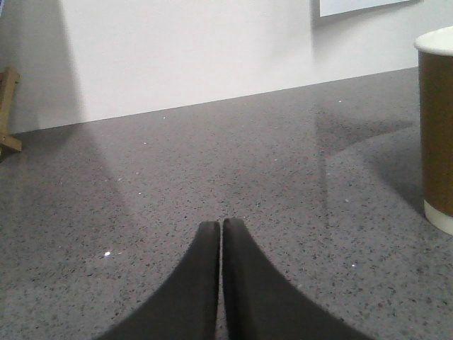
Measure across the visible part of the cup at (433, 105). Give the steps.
Actual size ≈ 13.6 cm
Edge pixels: (433, 30), (433, 225)
Size in pixels = 225 - 30 = 195 px
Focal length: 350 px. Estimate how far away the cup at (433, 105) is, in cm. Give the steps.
Distance from the camera = focal length · actual size / size in pixels = 350 · 13.6 / 195 = 24.4 cm
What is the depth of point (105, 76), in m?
0.627
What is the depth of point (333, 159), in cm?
36.0
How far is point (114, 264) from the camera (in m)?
0.264
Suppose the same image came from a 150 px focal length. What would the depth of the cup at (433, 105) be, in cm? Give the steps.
Distance from the camera = focal length · actual size / size in pixels = 150 · 13.6 / 195 = 10.5 cm
